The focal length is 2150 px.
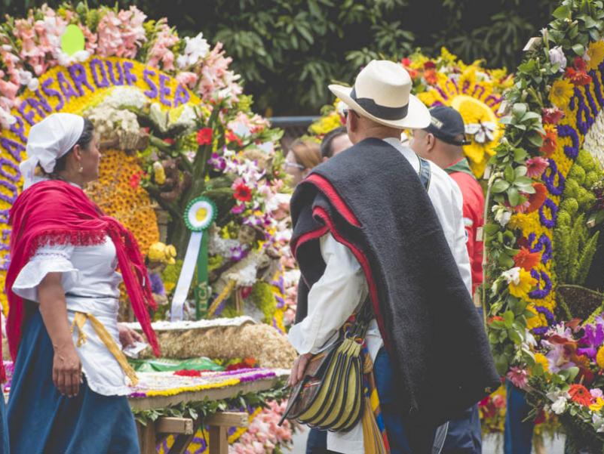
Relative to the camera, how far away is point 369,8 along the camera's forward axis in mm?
25188

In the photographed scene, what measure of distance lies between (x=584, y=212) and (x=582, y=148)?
29cm

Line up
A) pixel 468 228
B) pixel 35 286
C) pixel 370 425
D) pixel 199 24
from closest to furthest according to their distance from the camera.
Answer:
pixel 370 425 < pixel 35 286 < pixel 468 228 < pixel 199 24

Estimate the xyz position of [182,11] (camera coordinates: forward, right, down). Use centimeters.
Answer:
(2406, -134, -240)

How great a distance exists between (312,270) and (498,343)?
6.43 ft

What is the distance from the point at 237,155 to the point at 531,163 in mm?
4615

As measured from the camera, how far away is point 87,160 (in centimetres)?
891

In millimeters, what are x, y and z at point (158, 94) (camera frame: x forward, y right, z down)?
(13336, -887, -822)

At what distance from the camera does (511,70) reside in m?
24.7

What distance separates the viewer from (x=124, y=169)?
12601 mm

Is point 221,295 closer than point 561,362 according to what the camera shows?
No

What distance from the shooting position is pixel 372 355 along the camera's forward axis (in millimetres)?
7145

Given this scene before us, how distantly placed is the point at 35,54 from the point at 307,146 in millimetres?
3811

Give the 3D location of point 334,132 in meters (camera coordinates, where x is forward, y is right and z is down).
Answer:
(13.63, 0.21, -0.60)

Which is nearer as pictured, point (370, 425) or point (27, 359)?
point (370, 425)

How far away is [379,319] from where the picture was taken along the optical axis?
6945 millimetres

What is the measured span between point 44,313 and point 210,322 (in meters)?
4.04

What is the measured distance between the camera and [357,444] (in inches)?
279

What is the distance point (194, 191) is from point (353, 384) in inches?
242

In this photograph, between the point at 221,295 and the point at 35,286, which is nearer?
the point at 35,286

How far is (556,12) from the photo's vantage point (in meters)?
9.23

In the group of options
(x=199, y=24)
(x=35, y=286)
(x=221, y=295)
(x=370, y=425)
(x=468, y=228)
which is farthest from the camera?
(x=199, y=24)

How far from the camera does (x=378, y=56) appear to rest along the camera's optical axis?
78.9ft
